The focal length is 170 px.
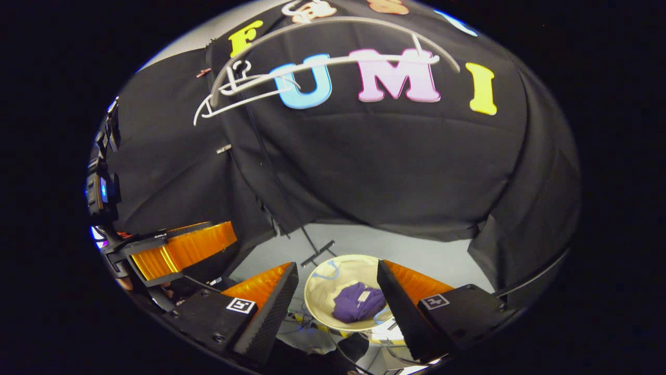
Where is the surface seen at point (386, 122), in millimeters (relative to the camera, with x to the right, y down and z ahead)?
(216, -325, 605)

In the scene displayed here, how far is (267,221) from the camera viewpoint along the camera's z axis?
1.298m

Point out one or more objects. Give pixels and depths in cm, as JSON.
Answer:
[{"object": "hamper", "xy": [322, 284], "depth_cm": 59.3}, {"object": "clothes", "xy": [358, 302], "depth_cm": 57.2}]

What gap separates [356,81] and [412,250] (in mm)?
1148

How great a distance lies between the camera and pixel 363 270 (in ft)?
2.033

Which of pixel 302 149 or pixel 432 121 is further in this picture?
pixel 302 149

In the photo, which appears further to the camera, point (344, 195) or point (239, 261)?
point (239, 261)

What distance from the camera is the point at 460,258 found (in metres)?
0.796

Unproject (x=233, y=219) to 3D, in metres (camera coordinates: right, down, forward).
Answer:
(-0.754, 0.231, 1.066)

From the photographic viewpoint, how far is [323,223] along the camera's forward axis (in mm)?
1337

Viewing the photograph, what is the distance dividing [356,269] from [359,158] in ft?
1.877

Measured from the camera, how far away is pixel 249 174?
101.2 cm

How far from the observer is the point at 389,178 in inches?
31.78

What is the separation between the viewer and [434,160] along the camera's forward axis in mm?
647

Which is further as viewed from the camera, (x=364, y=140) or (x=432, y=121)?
(x=364, y=140)

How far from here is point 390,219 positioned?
3.406 ft

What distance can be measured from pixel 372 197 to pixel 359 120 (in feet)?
1.633

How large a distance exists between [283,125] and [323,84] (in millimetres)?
332
